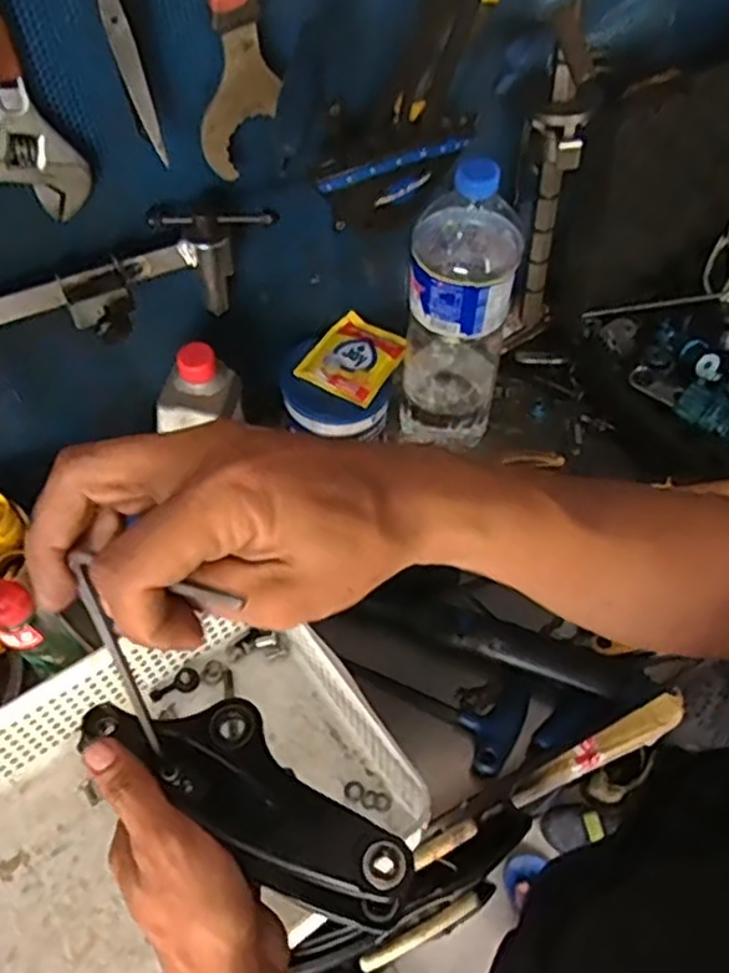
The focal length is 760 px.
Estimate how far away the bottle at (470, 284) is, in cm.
67.3
